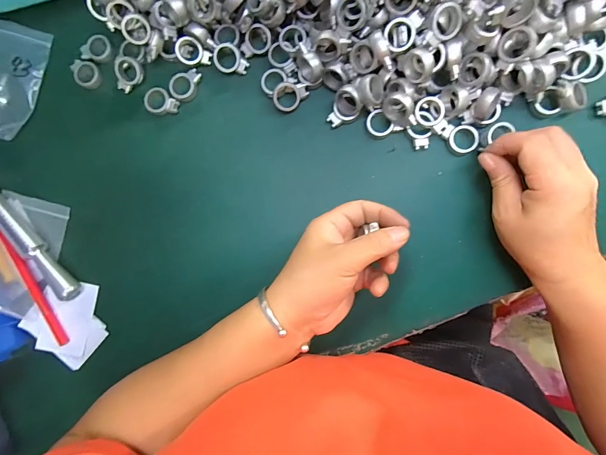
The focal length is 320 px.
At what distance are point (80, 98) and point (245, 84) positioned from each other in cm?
17.9

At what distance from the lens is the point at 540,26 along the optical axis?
0.841ft

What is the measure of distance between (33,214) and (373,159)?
367 millimetres

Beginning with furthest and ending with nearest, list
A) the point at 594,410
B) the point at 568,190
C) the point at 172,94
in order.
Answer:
1. the point at 172,94
2. the point at 594,410
3. the point at 568,190

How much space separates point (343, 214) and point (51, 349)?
332 mm

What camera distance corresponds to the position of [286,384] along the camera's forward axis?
8.81 inches

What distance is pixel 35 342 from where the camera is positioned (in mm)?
340

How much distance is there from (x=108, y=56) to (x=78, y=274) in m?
0.231

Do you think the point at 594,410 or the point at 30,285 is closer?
the point at 594,410

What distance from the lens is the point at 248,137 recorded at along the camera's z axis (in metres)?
0.330

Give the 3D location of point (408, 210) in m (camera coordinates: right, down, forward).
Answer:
(0.102, -0.017, 0.311)

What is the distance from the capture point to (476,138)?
29.3cm

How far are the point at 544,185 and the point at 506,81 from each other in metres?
0.118

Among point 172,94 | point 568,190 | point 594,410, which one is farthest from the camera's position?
point 172,94

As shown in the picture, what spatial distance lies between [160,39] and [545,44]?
347 millimetres

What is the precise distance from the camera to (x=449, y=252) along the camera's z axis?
302 mm

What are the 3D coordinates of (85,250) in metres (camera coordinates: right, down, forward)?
(-0.234, 0.025, 0.347)

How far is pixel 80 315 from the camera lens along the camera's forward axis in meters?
0.337

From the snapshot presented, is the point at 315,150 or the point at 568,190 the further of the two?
the point at 315,150

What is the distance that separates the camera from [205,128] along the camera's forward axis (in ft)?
1.099

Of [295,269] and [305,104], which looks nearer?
[295,269]

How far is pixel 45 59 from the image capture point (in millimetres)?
344

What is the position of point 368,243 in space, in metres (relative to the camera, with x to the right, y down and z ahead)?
(0.046, 0.011, 0.226)
